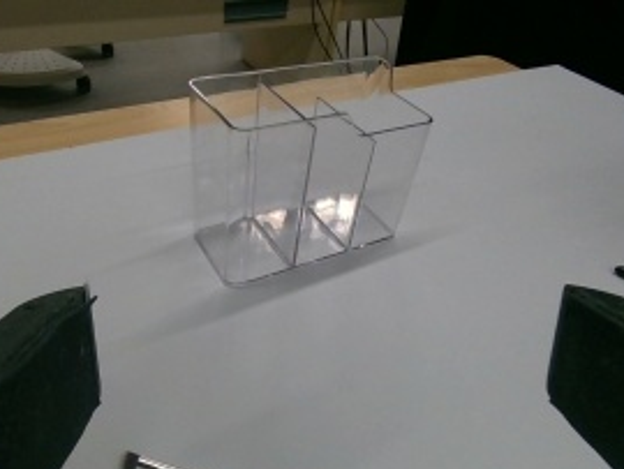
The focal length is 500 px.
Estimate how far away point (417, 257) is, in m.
0.330
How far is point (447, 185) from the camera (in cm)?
39.9
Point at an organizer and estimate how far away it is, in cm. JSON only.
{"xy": [308, 137], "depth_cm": 24.7}
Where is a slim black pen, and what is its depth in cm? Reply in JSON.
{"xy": [146, 467], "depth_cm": 21.0}
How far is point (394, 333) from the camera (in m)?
0.279
